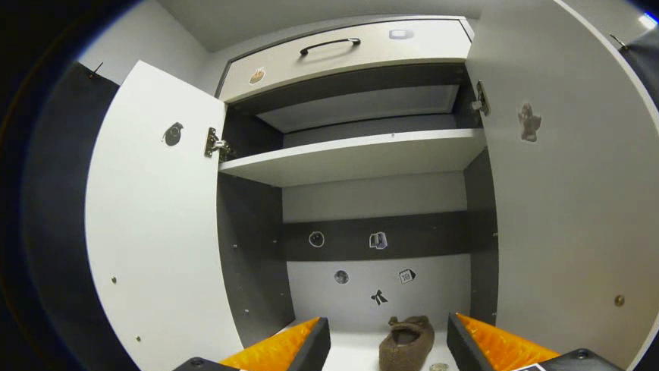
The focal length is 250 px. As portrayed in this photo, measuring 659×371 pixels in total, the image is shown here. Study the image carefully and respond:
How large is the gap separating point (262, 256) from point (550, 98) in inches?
24.06

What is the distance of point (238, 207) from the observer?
501 mm

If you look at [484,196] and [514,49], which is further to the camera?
[484,196]

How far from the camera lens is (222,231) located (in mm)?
435

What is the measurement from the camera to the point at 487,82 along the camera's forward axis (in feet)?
0.80

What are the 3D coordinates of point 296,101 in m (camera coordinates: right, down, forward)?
(-0.080, -0.207, 0.500)

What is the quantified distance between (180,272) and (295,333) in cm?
29.2

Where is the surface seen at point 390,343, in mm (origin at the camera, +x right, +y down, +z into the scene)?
(96, 324, 343)

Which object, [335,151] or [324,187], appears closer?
[335,151]

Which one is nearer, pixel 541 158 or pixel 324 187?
pixel 541 158

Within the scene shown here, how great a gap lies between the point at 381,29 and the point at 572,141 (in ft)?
1.44

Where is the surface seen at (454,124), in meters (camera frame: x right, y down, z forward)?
(0.322, -0.196, 0.567)

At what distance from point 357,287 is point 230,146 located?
1.614 feet

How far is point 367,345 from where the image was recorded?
427 millimetres

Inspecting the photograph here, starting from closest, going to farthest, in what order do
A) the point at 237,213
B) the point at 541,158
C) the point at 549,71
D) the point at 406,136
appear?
the point at 549,71 → the point at 541,158 → the point at 406,136 → the point at 237,213

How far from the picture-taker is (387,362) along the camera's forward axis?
0.28m

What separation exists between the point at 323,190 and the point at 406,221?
0.24 meters

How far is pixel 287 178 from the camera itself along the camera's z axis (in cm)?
58.3

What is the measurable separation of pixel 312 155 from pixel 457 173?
1.233 ft

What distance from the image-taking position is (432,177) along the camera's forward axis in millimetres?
571

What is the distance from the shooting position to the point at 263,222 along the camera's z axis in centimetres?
58.9

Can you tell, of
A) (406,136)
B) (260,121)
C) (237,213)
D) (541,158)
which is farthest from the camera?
(260,121)

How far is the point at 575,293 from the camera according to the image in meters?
0.09
